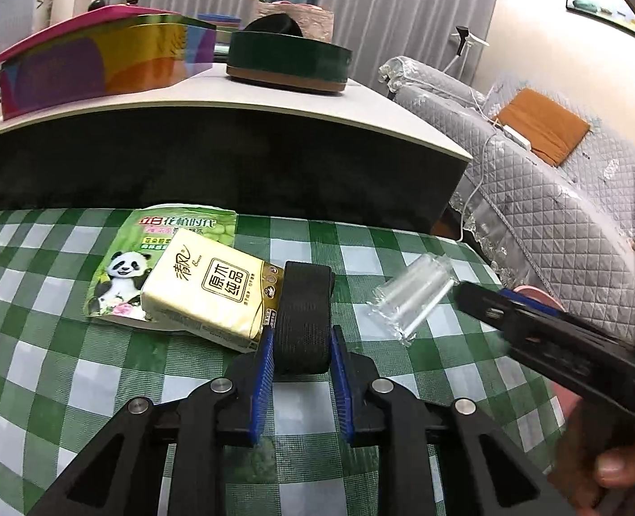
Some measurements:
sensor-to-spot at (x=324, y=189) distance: 23 cm
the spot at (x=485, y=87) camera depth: 157 cm
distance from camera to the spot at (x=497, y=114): 117 cm
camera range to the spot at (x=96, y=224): 18 cm
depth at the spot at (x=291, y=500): 9 cm
